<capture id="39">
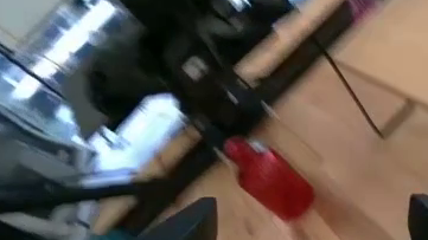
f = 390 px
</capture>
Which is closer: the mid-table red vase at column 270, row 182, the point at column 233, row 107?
mid-table red vase at column 270, row 182
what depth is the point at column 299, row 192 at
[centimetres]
45.6
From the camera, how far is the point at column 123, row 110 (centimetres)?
76.4
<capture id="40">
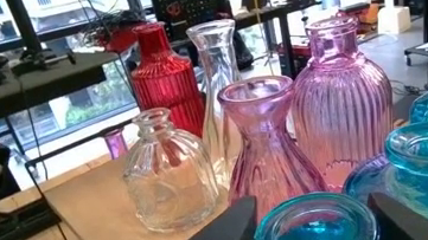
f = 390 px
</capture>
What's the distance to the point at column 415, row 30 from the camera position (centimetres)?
423.1
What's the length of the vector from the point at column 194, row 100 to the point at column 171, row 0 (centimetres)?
197.6
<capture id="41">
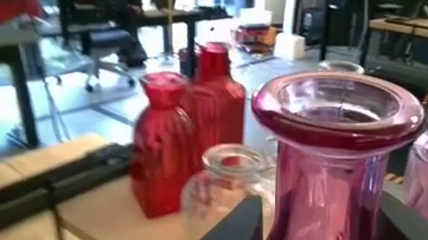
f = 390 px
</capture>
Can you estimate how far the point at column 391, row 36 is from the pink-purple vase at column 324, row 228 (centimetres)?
335.2
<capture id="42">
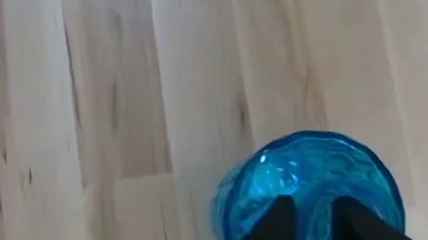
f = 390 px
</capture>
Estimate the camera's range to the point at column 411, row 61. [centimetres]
21.1
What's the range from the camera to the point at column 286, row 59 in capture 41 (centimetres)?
487.7
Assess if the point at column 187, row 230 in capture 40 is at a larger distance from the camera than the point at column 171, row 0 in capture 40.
no
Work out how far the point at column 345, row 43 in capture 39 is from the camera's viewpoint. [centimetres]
37.9
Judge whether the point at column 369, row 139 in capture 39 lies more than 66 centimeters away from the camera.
no
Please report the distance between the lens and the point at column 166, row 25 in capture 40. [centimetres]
226.2
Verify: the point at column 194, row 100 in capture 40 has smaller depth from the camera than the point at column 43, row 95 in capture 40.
yes
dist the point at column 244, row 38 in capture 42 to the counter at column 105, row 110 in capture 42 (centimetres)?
7.9
